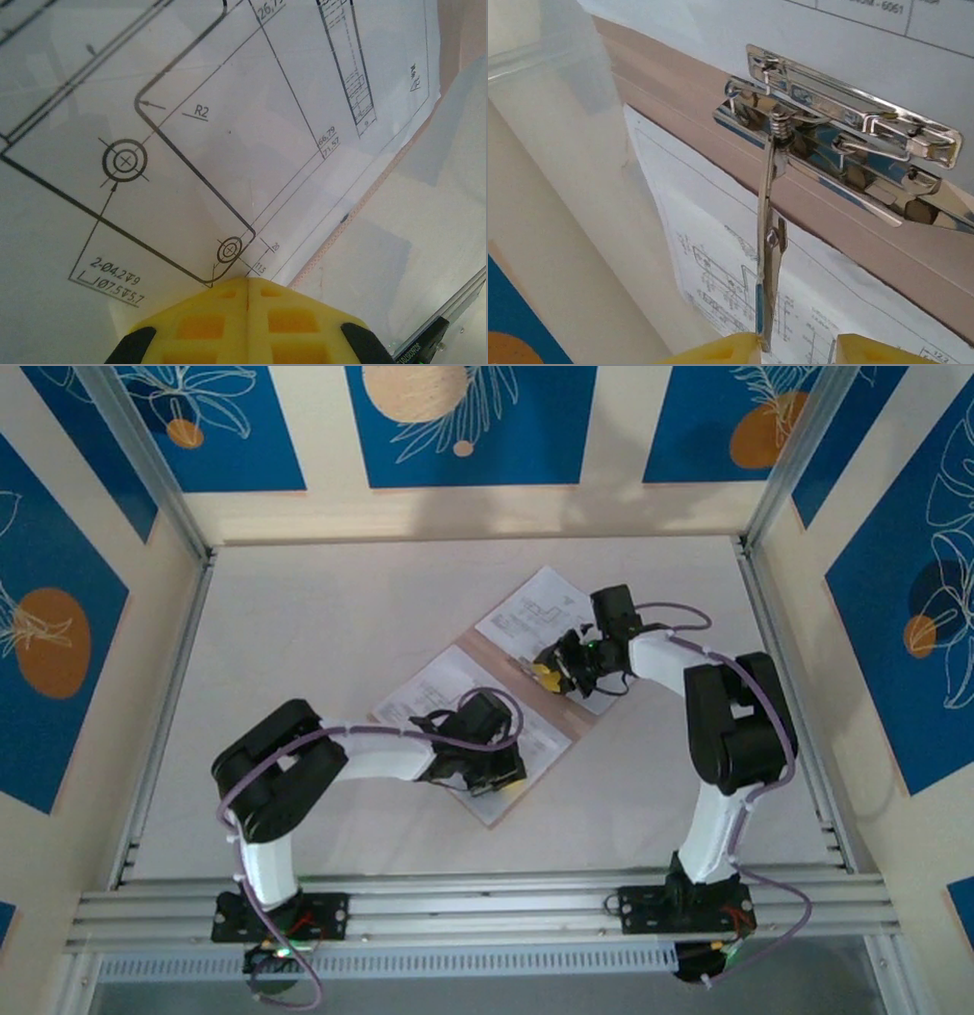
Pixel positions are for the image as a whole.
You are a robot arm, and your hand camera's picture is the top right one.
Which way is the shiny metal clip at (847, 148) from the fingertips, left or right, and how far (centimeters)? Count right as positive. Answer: 1.4
